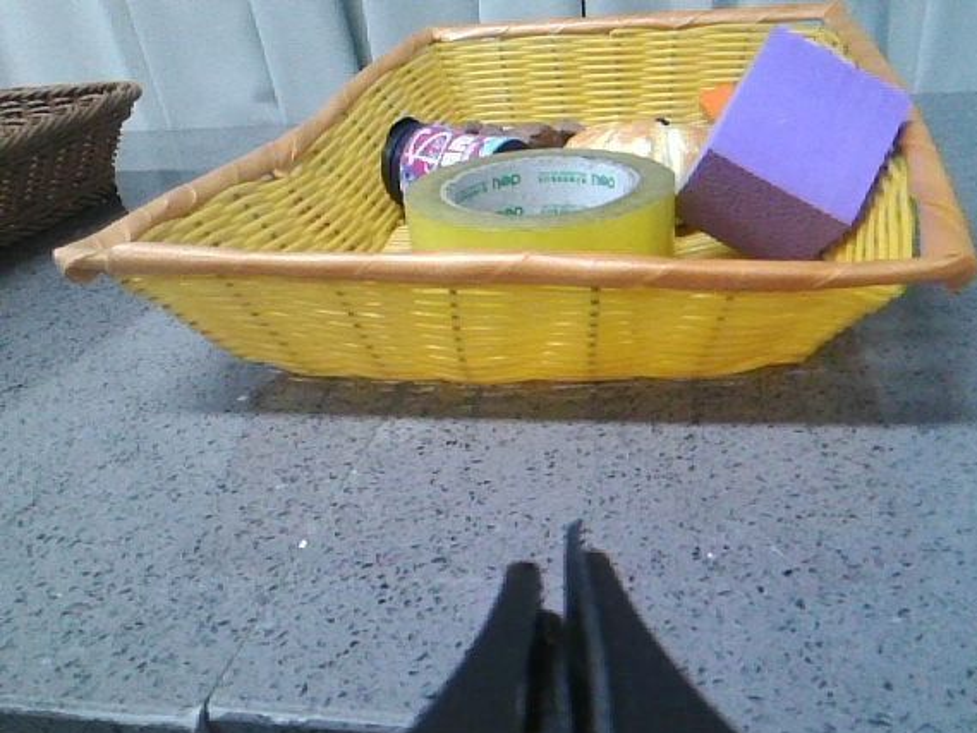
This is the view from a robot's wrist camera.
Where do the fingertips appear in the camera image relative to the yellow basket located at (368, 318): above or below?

Below.

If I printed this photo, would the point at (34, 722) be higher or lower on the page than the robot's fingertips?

Lower.

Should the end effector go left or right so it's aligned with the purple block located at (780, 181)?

Right.

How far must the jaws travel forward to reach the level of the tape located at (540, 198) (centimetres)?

~30.0 centimetres.

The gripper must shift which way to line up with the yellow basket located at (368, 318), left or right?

Left.

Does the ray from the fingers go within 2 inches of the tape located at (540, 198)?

Yes.

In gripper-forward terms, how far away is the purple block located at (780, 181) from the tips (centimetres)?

~22.0 centimetres.

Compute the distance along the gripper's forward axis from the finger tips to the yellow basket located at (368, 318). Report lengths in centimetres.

~18.4 centimetres.

